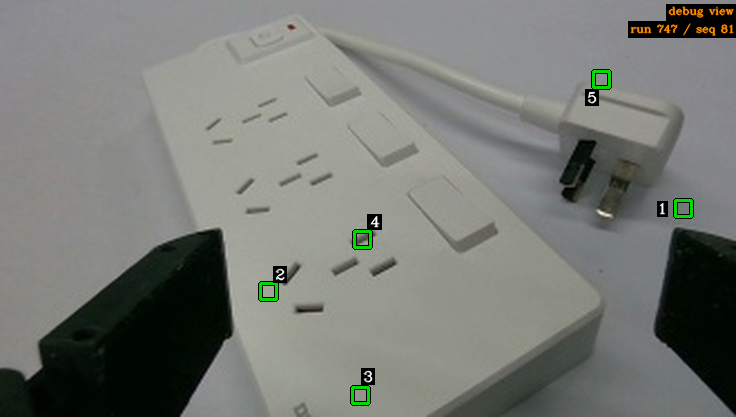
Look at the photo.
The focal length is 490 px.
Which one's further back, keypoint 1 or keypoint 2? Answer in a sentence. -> I think keypoint 1.
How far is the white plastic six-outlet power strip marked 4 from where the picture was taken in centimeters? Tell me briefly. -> Estimated at 14.2 cm.
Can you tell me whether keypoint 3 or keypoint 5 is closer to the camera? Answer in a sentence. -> That would be keypoint 3.
